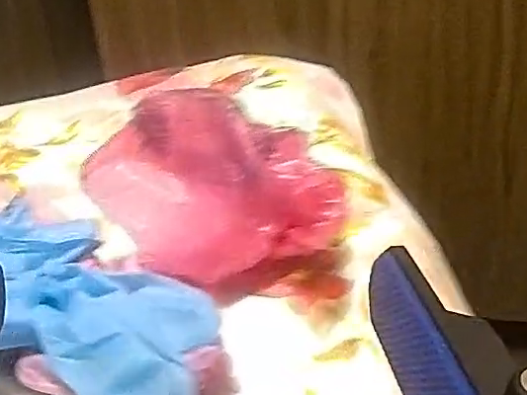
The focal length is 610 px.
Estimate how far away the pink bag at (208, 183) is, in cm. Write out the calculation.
Physical size ≈ 8.7 cm
Edges: (140, 101), (273, 262)
Size in the image = √((273 - 140)² + (262 - 101)²) = 209 px
Distance = focal length × physical size / size in the image = 610 × 8.7 / 209 = 25.4 cm
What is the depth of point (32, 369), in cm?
16.5
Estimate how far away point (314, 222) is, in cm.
22.7
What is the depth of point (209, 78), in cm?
46.8
